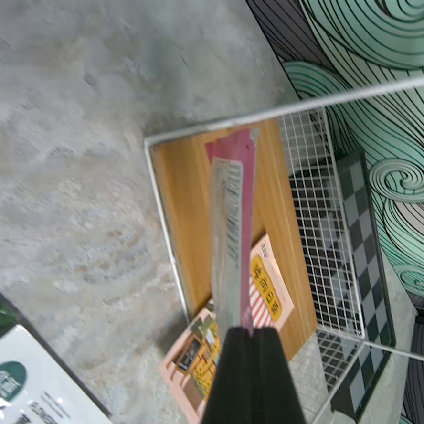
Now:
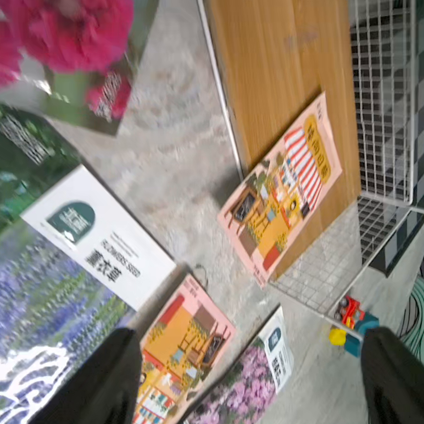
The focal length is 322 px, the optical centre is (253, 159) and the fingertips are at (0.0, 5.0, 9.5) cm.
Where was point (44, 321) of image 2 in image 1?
out of view
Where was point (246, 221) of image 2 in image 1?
[191, 370]
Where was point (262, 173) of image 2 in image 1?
[208, 317]
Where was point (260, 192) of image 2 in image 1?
[205, 337]
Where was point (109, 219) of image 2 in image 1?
[42, 379]
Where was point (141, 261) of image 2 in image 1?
[72, 423]
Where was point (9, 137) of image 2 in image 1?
out of view
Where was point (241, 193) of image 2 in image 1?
[186, 340]
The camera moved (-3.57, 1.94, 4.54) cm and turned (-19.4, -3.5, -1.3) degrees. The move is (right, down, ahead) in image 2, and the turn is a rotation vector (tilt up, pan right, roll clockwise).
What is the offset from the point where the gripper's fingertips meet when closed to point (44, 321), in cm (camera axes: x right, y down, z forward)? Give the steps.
Match in image 1: out of view, so can't triangulate
Estimated depth ≈ 20.6 cm
Right of the camera ≈ -13.4 cm
Down from the camera ≈ 9.8 cm
Offset = (right, down, depth) − fingertips = (-13.4, 9.8, 20.6) − (0.0, 5.0, 9.5) = (-13.4, 4.8, 11.1) cm
Between the fingers? no
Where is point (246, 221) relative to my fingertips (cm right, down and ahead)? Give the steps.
Match in image 1: (191, 370)
Lens distortion: small
Without the rotation = (191, 370) rotated by (19.4, 3.5, 1.3) degrees = (215, 236)
Parallax in x = 215 − 246 = -31 px
Pixels from centre = 215 − 253 = -38 px
Depth = (focal length × move right − pixels from centre × move ahead) / parallax = (322 × (-3.57) − (-38) × 4.54) / (-31) = (-1149.54 − (-172.52)) / (-31) = -977.02 / (-31) = 31.5 cm
Right of the camera ≈ -0.7 cm
Down from the camera ≈ 5.7 cm
Offset = (right, down, depth) − fingertips = (-0.7, 5.7, 31.5) − (0.0, 5.0, 9.5) = (-0.7, 0.7, 22.0) cm
Between the fingers? no
